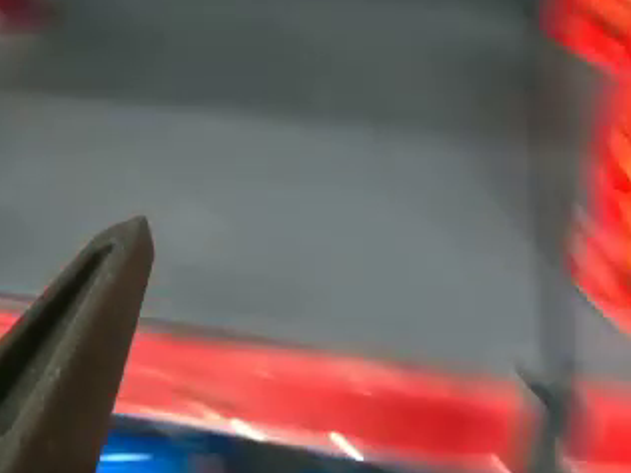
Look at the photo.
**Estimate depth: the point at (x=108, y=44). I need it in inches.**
16.2 inches.

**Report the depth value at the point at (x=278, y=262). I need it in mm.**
292 millimeters.

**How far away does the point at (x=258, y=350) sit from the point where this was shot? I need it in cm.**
26.5 centimeters.

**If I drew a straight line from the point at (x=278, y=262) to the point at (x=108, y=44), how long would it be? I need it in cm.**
20.7 centimeters.

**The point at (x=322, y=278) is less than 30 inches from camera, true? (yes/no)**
Yes.

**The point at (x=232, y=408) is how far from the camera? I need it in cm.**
27.5 centimeters.

